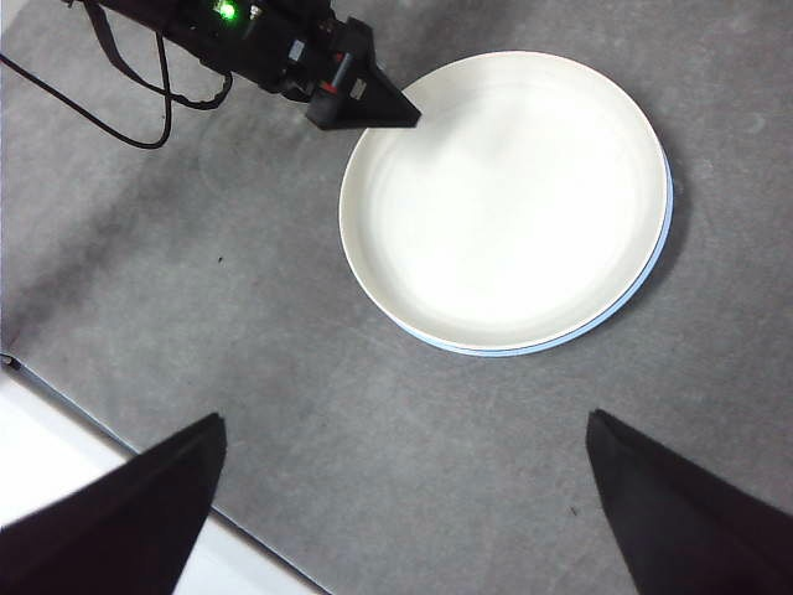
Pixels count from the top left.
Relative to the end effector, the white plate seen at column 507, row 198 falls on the right.
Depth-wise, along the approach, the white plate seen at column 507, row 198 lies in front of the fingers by 27.1 centimetres.
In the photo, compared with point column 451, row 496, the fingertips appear higher.
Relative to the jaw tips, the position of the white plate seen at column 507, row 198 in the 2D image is higher.
